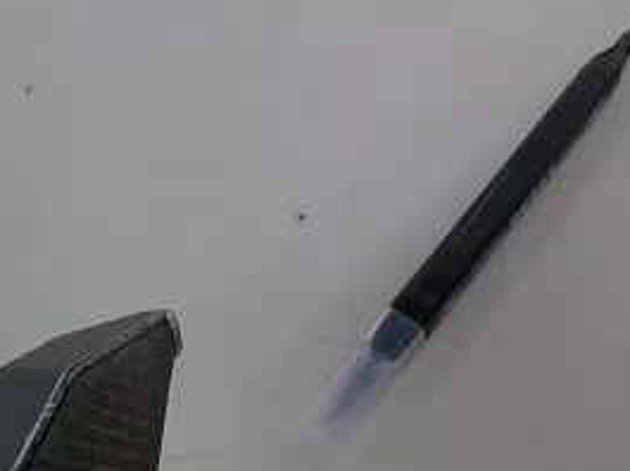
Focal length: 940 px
[request] Find a marker. Give the pixel, then the depth in centimeters. If it isn't there, say 'unknown'.
[reply] column 507, row 203, 20.9 cm
[request] Tell me the distance from the viewpoint to the point at column 55, row 441. Give it in centimeters. Leave out the unit.
[reply] 7.0
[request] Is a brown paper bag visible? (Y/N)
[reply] N
[request] does the point at column 445, row 365 sit further than 9 cm away from the lens
(Y/N)
[reply] Y
